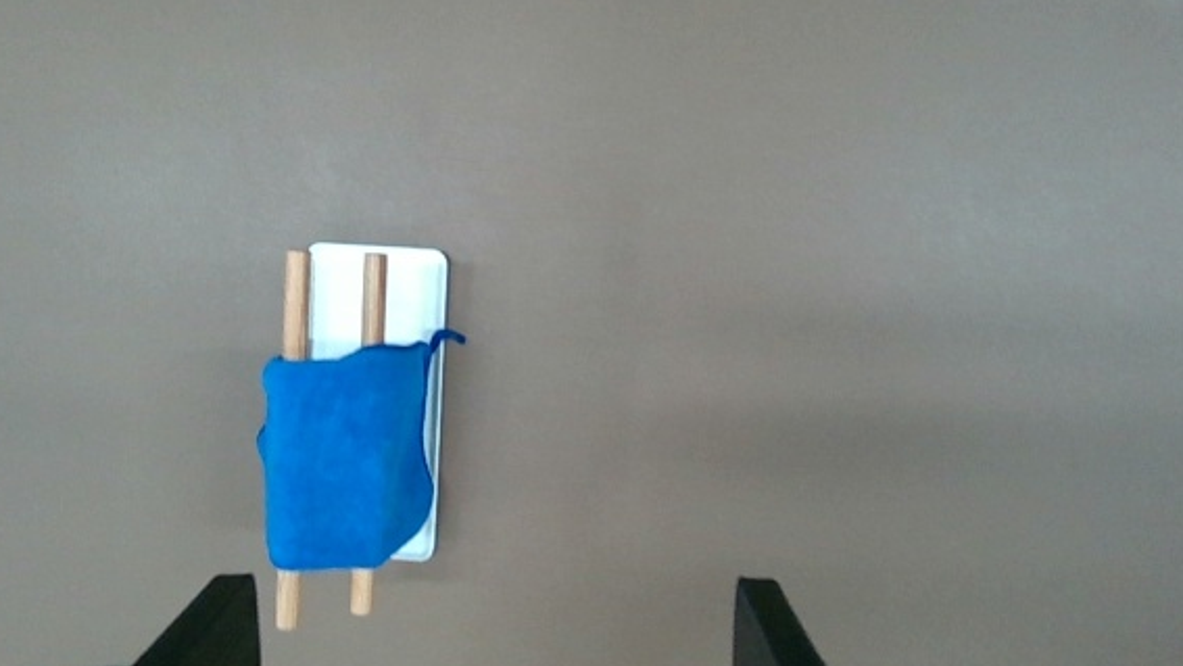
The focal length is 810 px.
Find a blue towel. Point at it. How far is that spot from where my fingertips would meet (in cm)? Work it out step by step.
Where the fingertips would meet: at (496, 628), depth ~ 16.4 cm
Blue towel: at (343, 433), depth ~ 50.8 cm
Ahead = object depth - fingertip depth = 50.8 - 16.4 = 34.4 cm
Right of the fingertips ~ -11.7 cm
Down from the fingertips ~ 0.7 cm
Distance = sqrt(ahead**2 + right**2 + down**2) = sqrt(34.4**2 + (-11.7)**2 + 0.7**2) = 36.3 cm
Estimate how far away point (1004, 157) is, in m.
0.595
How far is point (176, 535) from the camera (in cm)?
64.5
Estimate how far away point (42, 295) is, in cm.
63.2
